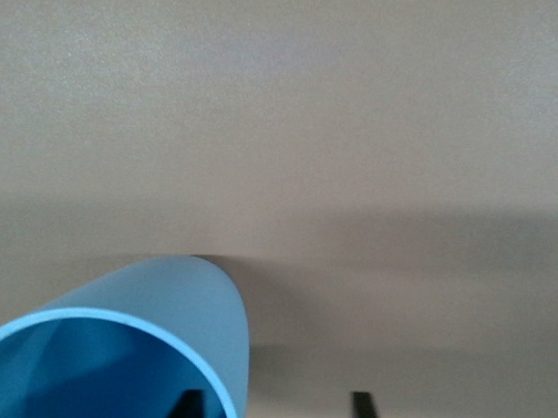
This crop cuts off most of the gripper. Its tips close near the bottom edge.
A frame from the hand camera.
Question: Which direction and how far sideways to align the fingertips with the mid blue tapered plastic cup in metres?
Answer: 0.081 metres left, roughly.

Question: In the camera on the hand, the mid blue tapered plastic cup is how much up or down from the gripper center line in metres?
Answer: Moving 0.010 metres up aligns it.

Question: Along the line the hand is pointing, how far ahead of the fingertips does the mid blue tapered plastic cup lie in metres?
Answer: About 0.010 metres.

